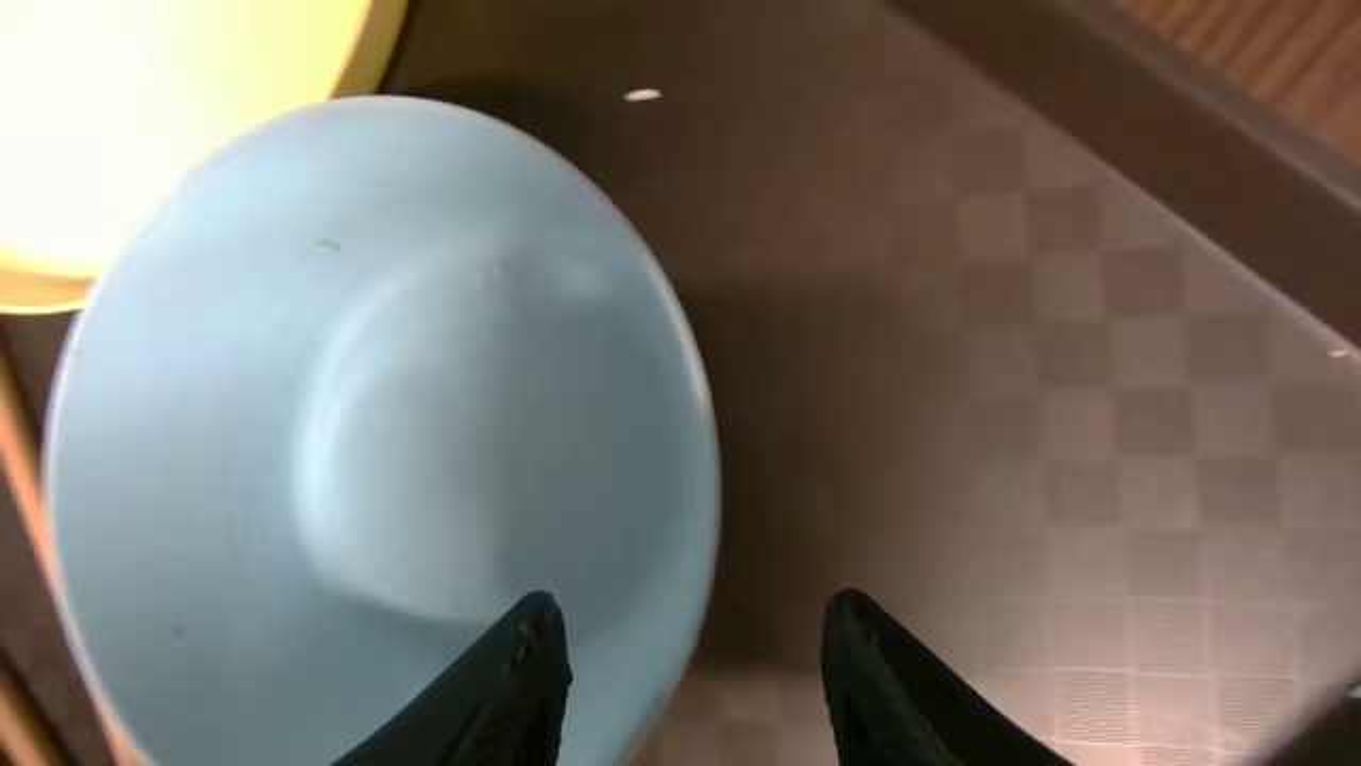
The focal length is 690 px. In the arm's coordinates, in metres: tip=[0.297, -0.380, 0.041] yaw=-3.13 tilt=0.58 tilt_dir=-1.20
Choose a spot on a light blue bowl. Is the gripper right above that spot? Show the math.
Light blue bowl: pixel (364, 405)
Spot straight below the gripper: (730, 569)
Error right in the picture ≈ -0.067 m
Error up in the picture ≈ 0.032 m
Picture right, in the arm's axes = (cos(yaw), sin(yaw)) = (cos(-3.13), sin(-3.13)) = (-1.000, -0.012)
Picture up, in the arm's axes = (-sin(yaw), cos(yaw)) = (0.012, -1.000)
Move = error right × picture right + error up × picture up = -0.067 × (-1.000, -0.012) + 0.032 × (0.012, -1.000) = (0.067, -0.031) m
Target = tip + move = (0.297, -0.380) + (0.067, -0.031) = (0.364, -0.411) m
Distance to move = √(0.067² + (-0.031)²) = 0.074 m
Lined up (within 0.02 m)? 0.074 ≥ 0.02, so no
